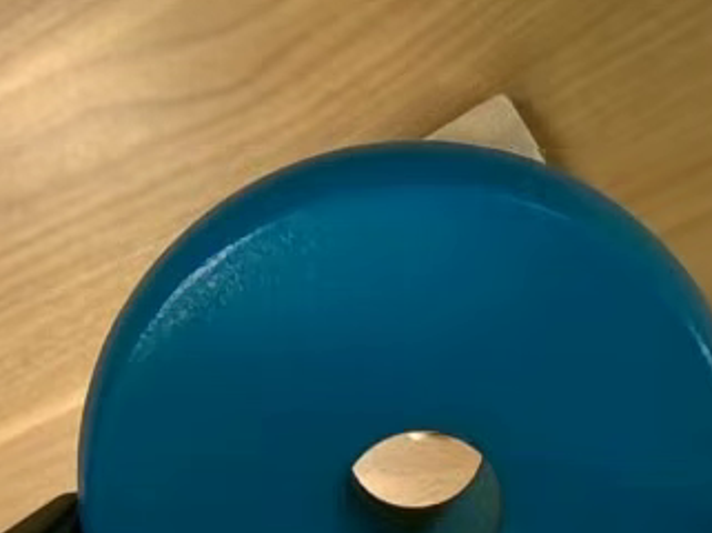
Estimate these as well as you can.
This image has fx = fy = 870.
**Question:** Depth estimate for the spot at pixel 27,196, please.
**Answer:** Approximately 312 millimeters.

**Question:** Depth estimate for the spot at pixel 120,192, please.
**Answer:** Approximately 308 millimeters.

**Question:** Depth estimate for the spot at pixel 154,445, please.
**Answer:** Approximately 81 millimeters.

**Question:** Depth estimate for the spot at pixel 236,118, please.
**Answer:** Approximately 302 millimeters.

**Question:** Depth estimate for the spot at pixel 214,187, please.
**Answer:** Approximately 305 millimeters.

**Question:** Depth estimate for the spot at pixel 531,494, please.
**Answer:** Approximately 80 millimeters.

